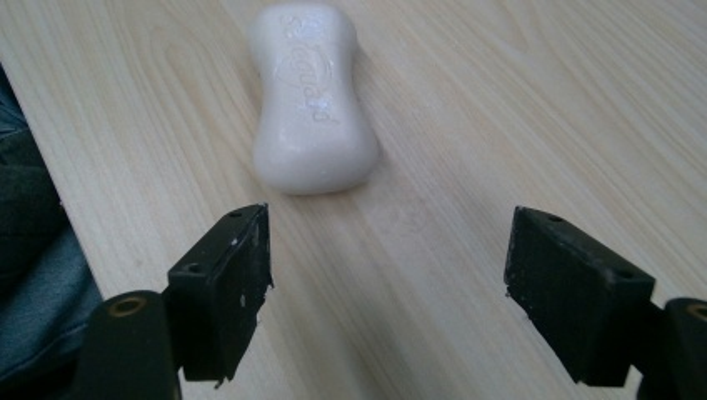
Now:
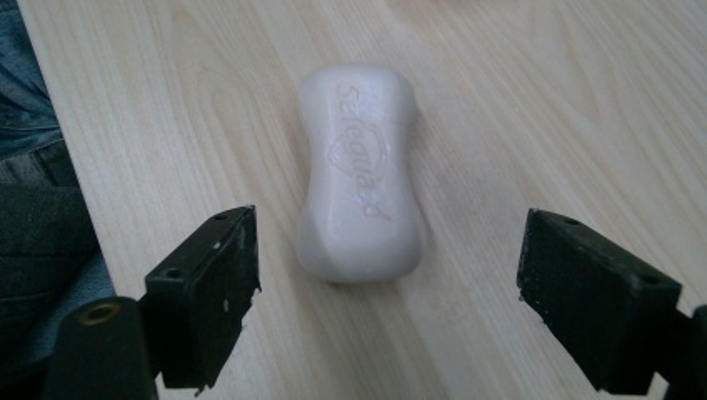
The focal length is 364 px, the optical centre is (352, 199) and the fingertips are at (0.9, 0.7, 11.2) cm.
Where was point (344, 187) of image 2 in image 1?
[293, 98]
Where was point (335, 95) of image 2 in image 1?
[279, 24]
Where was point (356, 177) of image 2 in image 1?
[303, 89]
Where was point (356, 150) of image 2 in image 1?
[302, 68]
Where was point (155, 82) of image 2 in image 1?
[109, 42]
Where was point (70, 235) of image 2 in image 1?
[30, 215]
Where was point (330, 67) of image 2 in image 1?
[273, 4]
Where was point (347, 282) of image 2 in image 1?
[304, 191]
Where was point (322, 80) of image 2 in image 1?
[266, 14]
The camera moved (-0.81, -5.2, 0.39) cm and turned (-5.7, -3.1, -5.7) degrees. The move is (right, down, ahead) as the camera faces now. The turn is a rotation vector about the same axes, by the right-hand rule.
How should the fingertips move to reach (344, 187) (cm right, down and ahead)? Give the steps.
In image 1: (293, 98)
Lens distortion: small
Without the rotation = (293, 98) rotated by (5.7, 3.1, 5.7) degrees = (324, 54)
Shift in y = 54 − 187 = -133 px
Pixels from centre = 54 − 199 = -145 px
Depth = (focal length × move down − pixels from centre × move ahead) ÷ shift = (364 × (-5.2) − (-145) × 0.39) ÷ (-133) = (-1892.8 − (-56.55)) ÷ (-133) = -1836.25 ÷ (-133) = 13.8 cm
Right of the camera = (x − centre x) × depth ÷ focal length = (344 − 352) × 13.8 ÷ 364 = -0.3 cm
Down from the camera = (y − centre y) × depth ÷ focal length = (187 − 199) × 13.8 ÷ 364 = -0.5 cm
From the fingertips = (right, down, depth) − fingertips = (-0.3, -0.5, 13.8) − (0.9, 0.7, 11.2) = (-1.2, -1.2, 2.6) cm
Is that point where the fingertips would close? no
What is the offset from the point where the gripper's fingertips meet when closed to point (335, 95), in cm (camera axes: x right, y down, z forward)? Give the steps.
In image 1: (279, 24)
Lens distortion: small
Without the rotation = (279, 24) rotated by (5.7, 3.1, 5.7) degrees = (316, -27)
Shift in y = -27 − 95 = -122 px
Pixels from centre = -27 − 199 = -226 px
Depth = (focal length × move down − pixels from centre × move ahead) ÷ shift = (364 × (-5.2) − (-226) × 0.39) ÷ (-122) = (-1892.8 − (-88.14)) ÷ (-122) = -1804.66 ÷ (-122) = 14.8 cm
Right of the camera = (x − centre x) × depth ÷ focal length = (335 − 352) × 14.8 ÷ 364 = -0.7 cm
Down from the camera = (y − centre y) × depth ÷ focal length = (95 − 199) × 14.8 ÷ 364 = -4.2 cm
From the fingertips = (right, down, depth) − fingertips = (-0.7, -4.2, 14.8) − (0.9, 0.7, 11.2) = (-1.6, -4.9, 3.6) cm
Is that point where the fingertips would close? no
